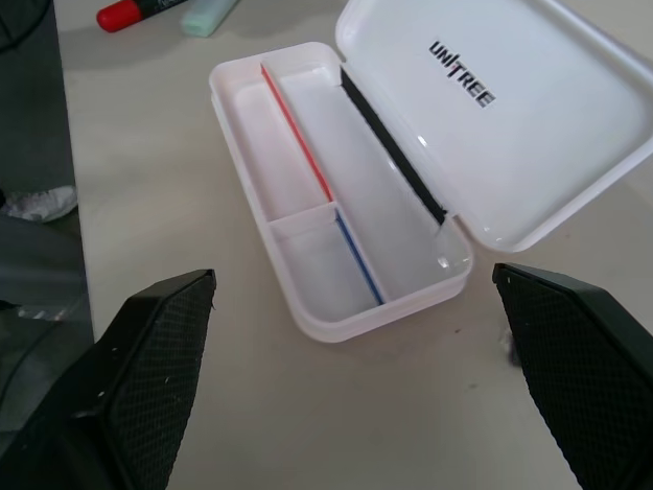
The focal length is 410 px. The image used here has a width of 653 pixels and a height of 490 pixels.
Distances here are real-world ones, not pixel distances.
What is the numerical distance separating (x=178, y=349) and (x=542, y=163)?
0.505 feet

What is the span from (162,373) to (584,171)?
6.22 inches

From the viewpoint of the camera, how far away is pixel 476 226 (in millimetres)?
186

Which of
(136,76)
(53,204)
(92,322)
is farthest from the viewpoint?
(53,204)

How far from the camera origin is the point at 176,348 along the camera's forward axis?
7.5cm

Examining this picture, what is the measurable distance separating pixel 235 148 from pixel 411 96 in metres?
0.099

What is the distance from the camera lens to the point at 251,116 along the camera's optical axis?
0.263m

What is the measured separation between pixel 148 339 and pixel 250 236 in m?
0.154

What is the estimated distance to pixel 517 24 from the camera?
0.176 metres

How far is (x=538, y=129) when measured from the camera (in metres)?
0.167

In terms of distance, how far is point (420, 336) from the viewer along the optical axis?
182 millimetres

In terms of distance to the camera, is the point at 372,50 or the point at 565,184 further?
the point at 372,50

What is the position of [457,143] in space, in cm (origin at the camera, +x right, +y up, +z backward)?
(6.2, 4.8, -19.6)

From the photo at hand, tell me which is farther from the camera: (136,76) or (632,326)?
(136,76)

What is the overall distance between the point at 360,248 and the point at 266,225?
46 mm

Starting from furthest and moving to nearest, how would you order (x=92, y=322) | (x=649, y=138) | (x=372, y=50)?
1. (x=372, y=50)
2. (x=92, y=322)
3. (x=649, y=138)

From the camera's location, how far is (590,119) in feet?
0.502

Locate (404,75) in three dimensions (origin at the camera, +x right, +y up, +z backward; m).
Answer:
(0.043, 0.092, -0.222)

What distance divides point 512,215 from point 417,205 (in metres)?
0.055

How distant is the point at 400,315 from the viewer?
0.182 metres

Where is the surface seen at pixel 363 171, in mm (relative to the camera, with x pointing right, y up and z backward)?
(21, 41, -230)

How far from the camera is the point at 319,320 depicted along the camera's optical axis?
168 mm

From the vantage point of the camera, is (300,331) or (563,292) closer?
(563,292)
